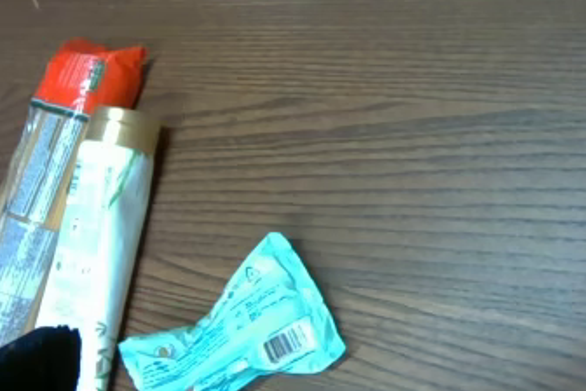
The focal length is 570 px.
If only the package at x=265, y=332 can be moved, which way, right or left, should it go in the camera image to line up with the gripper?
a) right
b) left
a)
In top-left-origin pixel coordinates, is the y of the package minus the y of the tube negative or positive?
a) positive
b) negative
a)
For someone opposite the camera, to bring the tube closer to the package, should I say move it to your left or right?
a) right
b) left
b)
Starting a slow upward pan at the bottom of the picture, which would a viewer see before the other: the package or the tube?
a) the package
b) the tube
a)
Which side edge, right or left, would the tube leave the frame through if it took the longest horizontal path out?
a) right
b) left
a)
